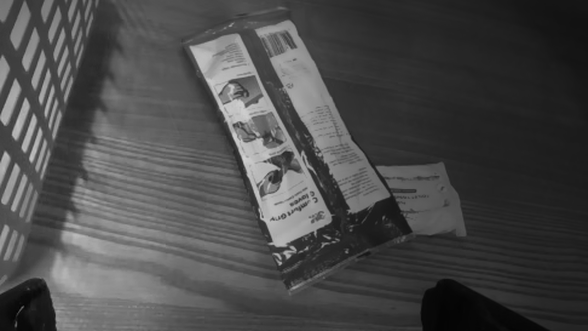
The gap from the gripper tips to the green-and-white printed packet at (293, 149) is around 0.311 meters.
